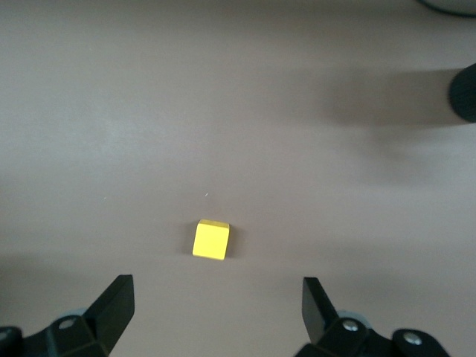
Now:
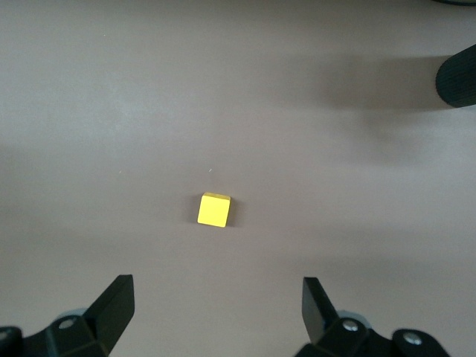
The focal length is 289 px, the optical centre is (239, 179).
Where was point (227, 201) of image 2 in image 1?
[225, 229]
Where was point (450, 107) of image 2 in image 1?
[465, 122]
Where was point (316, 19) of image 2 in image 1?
[318, 32]
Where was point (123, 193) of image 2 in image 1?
[108, 222]
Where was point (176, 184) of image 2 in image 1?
[168, 210]
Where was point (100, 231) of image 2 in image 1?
[81, 265]
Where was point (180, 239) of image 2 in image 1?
[173, 272]
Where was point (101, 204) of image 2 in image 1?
[83, 235]
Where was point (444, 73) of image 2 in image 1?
[458, 86]
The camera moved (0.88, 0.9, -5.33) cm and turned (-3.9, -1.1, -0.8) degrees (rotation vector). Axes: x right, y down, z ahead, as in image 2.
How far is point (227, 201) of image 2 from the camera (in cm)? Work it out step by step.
Same point in image 1: (225, 229)
Lens distortion: small
Corrected for the turn = (225, 229) rotated by (3.9, 1.1, 0.8) degrees = (230, 209)
Parallax in y = 209 - 201 = 8 px, too small to triangulate
Depth by eye ≈ 49.9 cm
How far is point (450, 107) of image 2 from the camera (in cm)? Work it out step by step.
Same point in image 1: (465, 122)
Lens distortion: small
Corrected for the turn = (465, 122) rotated by (3.9, 1.1, 0.8) degrees = (479, 104)
Parallax in x = 479 - 450 = 29 px
Pixels from centre = 479 - 239 = 240 px
Depth = (focal length × move right - pixels from centre × move ahead) / parallax = (289 × 0.88 - 240 × (-5.33)) / 29 = (254.32 - (-1279.2)) / 29 = 1533.52 / 29 = 52.9 cm
